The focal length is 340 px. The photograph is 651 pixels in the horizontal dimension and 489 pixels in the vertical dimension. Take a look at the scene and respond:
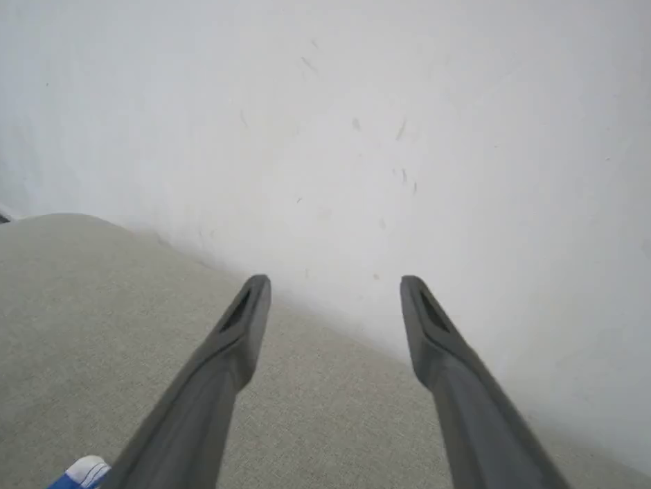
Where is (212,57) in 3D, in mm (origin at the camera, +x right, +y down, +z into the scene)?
(-165, -274, 500)

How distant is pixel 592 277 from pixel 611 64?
0.727 feet

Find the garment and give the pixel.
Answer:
(78, 476)

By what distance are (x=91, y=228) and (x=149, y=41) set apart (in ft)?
1.12

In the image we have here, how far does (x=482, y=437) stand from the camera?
60 mm

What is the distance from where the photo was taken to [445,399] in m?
0.07

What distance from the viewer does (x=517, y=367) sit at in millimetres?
454

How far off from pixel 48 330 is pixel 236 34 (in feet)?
1.44

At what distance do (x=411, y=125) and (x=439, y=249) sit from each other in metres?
0.16

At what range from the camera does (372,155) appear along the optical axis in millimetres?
442

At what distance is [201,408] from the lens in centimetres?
6.7

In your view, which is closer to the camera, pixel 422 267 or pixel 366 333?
pixel 422 267

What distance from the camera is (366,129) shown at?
1.417 ft

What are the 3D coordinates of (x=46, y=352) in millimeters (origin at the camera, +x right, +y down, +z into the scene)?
(-289, 112, 356)

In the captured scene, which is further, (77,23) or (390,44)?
(77,23)

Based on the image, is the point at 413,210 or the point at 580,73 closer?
the point at 580,73

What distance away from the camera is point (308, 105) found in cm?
45.7

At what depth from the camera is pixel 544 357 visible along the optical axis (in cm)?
43.1
